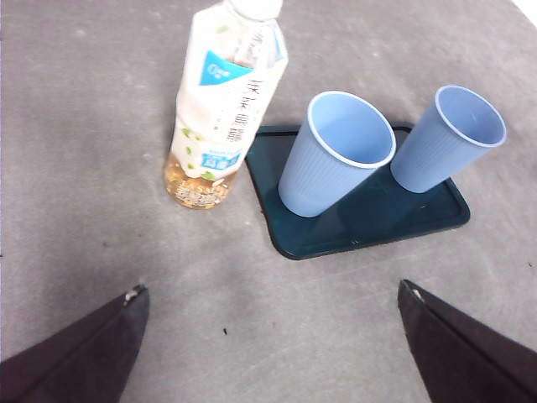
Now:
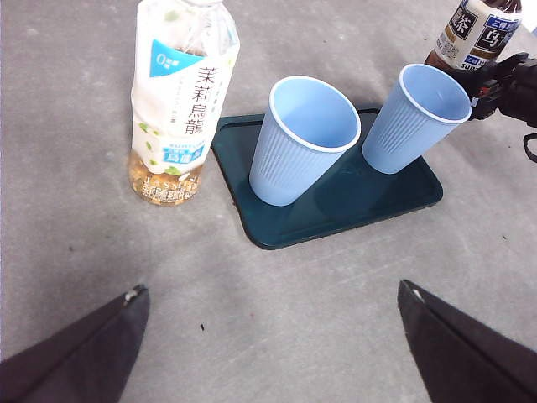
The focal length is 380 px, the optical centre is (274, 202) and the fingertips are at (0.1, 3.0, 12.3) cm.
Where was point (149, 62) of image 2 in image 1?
[200, 71]
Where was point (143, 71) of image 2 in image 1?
[193, 79]
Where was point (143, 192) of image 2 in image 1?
[177, 194]
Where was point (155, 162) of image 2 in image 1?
[193, 166]
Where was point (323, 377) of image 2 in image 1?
[341, 391]
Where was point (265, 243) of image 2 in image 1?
[290, 252]
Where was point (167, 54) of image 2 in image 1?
[219, 65]
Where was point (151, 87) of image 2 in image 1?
[199, 95]
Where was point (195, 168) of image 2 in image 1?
[229, 174]
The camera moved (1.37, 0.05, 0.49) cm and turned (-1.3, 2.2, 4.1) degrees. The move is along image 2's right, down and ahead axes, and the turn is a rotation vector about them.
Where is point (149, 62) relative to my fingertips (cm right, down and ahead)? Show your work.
In image 1: (200, 71)
Lens distortion: small
With the camera's turn undone = (200, 71) rotated by (1.3, -2.2, -4.1) degrees = (174, 66)
Shift in x = 174 - 149 = 25 px
Pixels from centre = 174 - 274 = -100 px
Depth = (focal length * move right - pixels from centre * move ahead) / shift = (380 * 1.37 - (-100) * 0.49) / 25 = (520.6 - (-49)) / 25 = 569.6 / 25 = 22.8 cm
Right of the camera = (x - centre x) * depth / focal length = (149 - 274) * 22.8 / 380 = -7.5 cm
Down from the camera = (y - centre y) * depth / focal length = (62 - 202) * 22.8 / 380 = -8.4 cm
From the fingertips = (right, down, depth) - fingertips = (-7.5, -8.4, 22.8) - (0.1, 3.0, 12.3) = (-7.6, -11.4, 10.5) cm
Would the fingertips close on that exact spot? no
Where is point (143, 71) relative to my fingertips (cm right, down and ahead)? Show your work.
In image 1: (193, 79)
Lens distortion: small
With the camera's turn undone = (193, 79) rotated by (1.3, -2.2, -4.1) degrees = (168, 75)
Shift in x = 168 - 143 = 25 px
Pixels from centre = 168 - 274 = -106 px
Depth = (focal length * move right - pixels from centre * move ahead) / shift = (380 * 1.37 - (-106) * 0.49) / 25 = (520.6 - (-51.94)) / 25 = 572.54 / 25 = 22.9 cm
Right of the camera = (x - centre x) * depth / focal length = (143 - 274) * 22.9 / 380 = -7.9 cm
Down from the camera = (y - centre y) * depth / focal length = (71 - 202) * 22.9 / 380 = -7.9 cm
From the fingertips = (right, down, depth) - fingertips = (-7.9, -7.9, 22.9) - (0.1, 3.0, 12.3) = (-8.0, -10.9, 10.6) cm
Would the fingertips close on that exact spot? no
